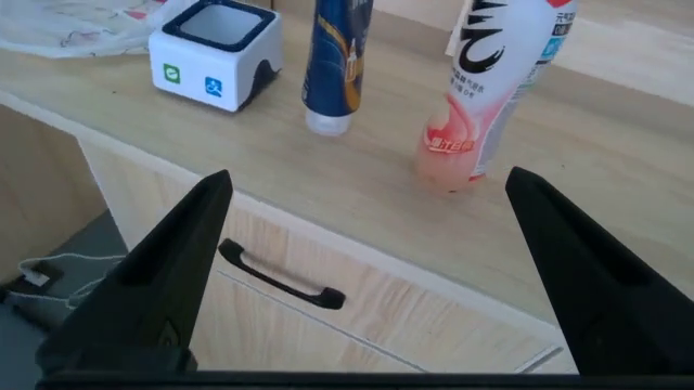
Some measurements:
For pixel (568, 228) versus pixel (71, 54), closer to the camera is pixel (568, 228).
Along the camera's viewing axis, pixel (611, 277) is 7.7 cm out.
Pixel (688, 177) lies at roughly 40.0 cm from the camera.
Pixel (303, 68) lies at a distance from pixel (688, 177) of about 46.7 cm.
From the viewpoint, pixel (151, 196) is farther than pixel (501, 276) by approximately 7.0 cm.
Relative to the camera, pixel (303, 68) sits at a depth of 44.6 cm.
